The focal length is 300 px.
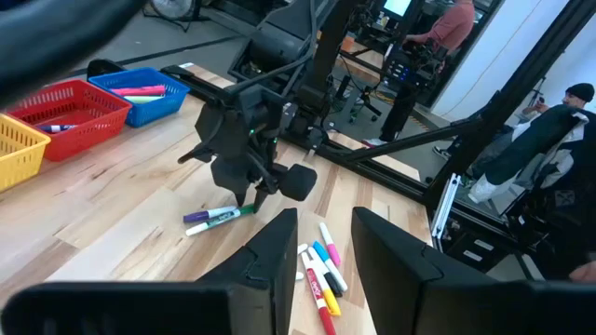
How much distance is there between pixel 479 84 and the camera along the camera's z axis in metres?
4.112

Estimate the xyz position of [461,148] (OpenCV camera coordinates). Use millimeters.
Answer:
(356, -48, 660)

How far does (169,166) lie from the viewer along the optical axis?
514 millimetres

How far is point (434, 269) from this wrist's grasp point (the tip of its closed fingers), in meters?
0.050

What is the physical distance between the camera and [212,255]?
16.02 inches

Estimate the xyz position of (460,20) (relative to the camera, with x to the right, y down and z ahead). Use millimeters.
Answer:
(1374, -1289, 2556)

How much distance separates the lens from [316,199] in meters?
0.596

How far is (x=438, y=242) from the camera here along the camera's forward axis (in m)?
0.633

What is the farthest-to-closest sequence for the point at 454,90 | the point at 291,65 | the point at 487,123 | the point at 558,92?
the point at 454,90
the point at 558,92
the point at 487,123
the point at 291,65

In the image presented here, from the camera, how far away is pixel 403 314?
67mm

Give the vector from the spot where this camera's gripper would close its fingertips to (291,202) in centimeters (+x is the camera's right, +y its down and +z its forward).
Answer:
(-2.7, 4.0, 45.1)

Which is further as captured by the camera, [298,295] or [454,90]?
[454,90]

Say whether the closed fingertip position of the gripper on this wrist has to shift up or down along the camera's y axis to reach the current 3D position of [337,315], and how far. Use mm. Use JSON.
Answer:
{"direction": "down", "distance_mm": 176}

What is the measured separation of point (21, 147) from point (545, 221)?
3.267ft

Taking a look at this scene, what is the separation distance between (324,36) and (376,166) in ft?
1.130

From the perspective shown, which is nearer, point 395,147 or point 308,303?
point 308,303

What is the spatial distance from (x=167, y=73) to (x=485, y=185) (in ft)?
7.519

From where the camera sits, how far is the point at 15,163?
0.358 m

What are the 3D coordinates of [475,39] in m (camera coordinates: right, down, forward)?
(2.399, -1.790, 4.081)

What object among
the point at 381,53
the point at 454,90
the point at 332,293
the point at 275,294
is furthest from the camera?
the point at 454,90

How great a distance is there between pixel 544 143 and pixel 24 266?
2.699m

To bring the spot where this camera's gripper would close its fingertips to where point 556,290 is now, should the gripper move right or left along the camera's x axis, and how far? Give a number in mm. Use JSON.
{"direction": "right", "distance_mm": 20}

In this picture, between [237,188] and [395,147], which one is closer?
[237,188]

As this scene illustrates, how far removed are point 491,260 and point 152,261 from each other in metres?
0.772

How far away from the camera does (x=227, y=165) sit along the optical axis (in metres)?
0.391

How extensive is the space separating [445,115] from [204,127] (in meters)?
4.850

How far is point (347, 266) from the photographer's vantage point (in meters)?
0.482
